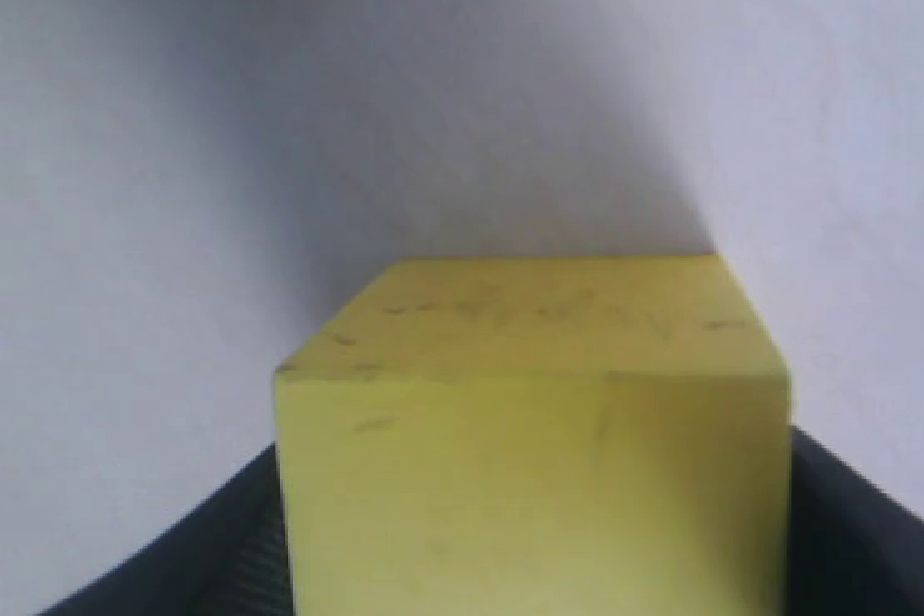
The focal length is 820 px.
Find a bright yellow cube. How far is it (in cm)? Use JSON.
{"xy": [533, 395], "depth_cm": 9.4}
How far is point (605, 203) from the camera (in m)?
0.149
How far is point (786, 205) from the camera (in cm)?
14.6
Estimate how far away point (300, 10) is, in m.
0.147
